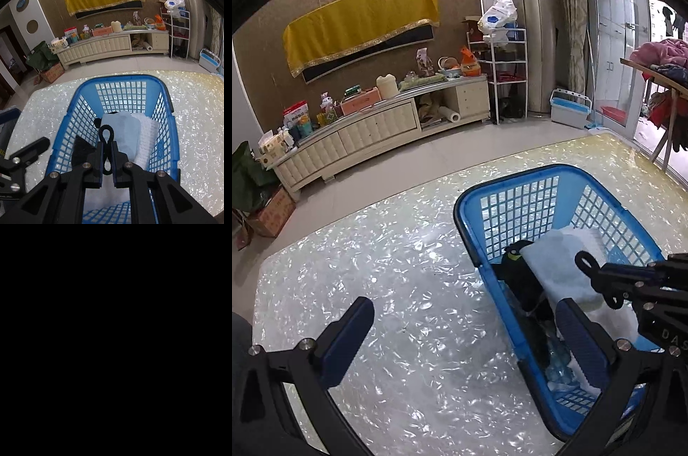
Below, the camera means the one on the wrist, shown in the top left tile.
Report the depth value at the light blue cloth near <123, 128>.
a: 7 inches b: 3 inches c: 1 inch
a: 7 inches
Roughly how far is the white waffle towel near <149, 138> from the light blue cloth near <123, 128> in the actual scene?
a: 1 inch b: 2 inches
b: 2 inches
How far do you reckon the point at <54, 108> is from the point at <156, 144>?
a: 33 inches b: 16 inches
b: 16 inches
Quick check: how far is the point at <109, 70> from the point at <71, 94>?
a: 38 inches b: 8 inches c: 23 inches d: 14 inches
a: 38 inches
